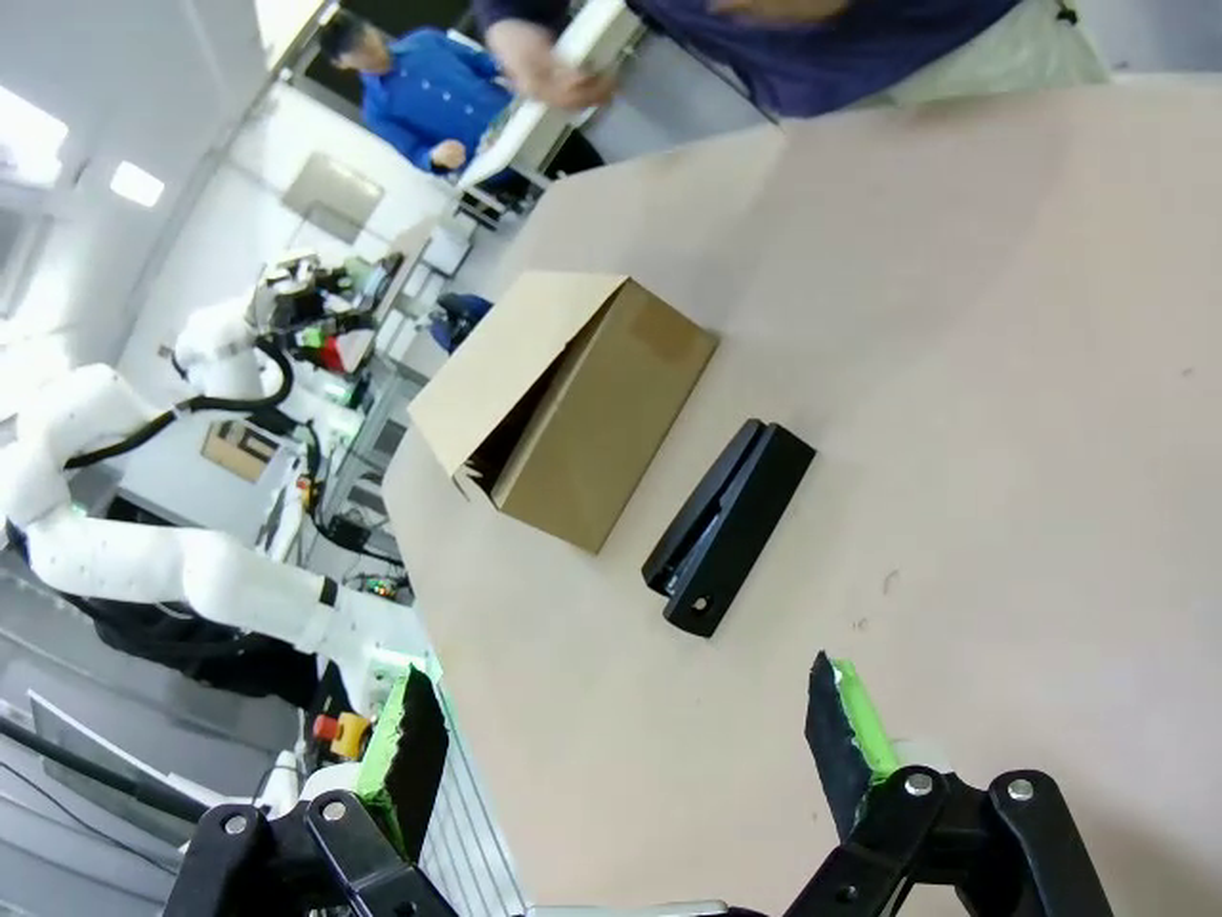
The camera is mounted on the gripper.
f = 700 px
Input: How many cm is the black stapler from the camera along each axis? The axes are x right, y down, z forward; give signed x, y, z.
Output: 4.8, 4.6, 36.2
